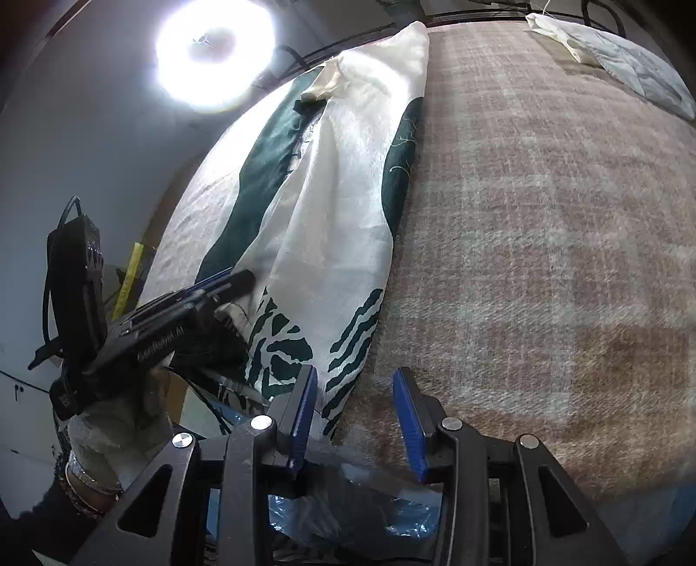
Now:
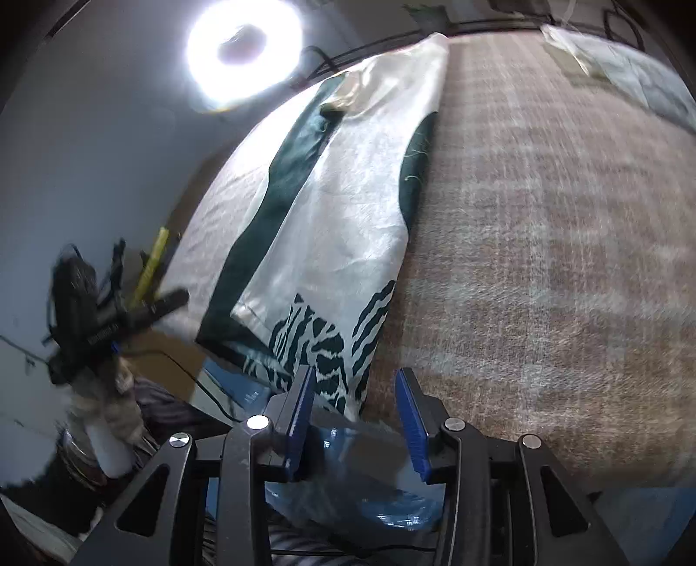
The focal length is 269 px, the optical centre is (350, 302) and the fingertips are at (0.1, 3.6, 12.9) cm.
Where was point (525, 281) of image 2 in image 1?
[546, 296]
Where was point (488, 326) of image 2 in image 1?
[509, 352]
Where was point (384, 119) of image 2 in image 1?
[366, 109]
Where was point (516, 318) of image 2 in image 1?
[539, 341]
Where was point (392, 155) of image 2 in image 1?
[377, 144]
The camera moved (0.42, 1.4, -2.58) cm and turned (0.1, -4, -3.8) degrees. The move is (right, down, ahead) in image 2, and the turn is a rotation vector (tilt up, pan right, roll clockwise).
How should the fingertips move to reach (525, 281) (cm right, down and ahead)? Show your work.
Same point in image 1: (546, 296)
Lens distortion: too large to triangulate
Depth ≈ 11.3 cm
Right of the camera ≈ 8.7 cm
Down from the camera ≈ -1.1 cm
From the fingertips = (right, down, depth) - fingertips = (8.7, -1.1, 11.3) - (0.1, 3.6, 12.9) = (8.6, -4.7, -1.6) cm
Between the fingers? no
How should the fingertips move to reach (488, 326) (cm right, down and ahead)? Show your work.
Same point in image 1: (509, 352)
Lens distortion: too large to triangulate
Depth ≈ 11.8 cm
Right of the camera ≈ 6.7 cm
Down from the camera ≈ 1.2 cm
From the fingertips = (right, down, depth) - fingertips = (6.7, 1.2, 11.8) - (0.1, 3.6, 12.9) = (6.6, -2.4, -1.1) cm
Between the fingers? no
